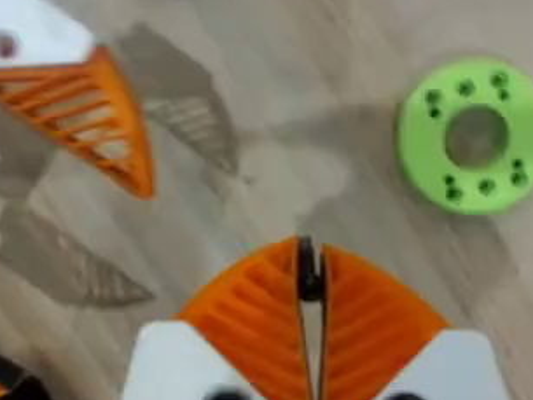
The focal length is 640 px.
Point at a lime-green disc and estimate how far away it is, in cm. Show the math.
Position in the image: (476, 133)
Edges: (421, 192), (531, 82)
Span in the image = √((531 - 421)² + (192 - 82)²) = 156 px
Actual span ≈ 8.7 cm
Depth = focal length · actual span / span in the image = 640 · 8.7 / 156 = 35.7 cm
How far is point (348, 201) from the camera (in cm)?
40.1
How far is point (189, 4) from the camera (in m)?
0.38
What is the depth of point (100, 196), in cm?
41.0
